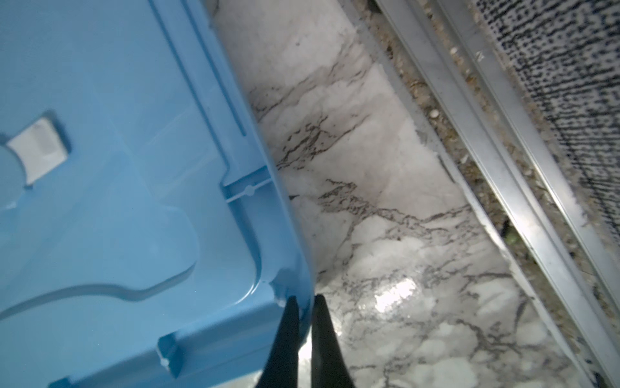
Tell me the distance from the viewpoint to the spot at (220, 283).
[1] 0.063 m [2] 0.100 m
2

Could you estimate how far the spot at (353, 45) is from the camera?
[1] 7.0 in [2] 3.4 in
2

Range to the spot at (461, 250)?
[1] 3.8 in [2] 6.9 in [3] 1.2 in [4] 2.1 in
1

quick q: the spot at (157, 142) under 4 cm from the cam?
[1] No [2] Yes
1

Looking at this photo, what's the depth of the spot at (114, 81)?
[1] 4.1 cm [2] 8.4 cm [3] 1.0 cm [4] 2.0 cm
2

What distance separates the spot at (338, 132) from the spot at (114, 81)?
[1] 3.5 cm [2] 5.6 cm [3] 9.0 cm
3

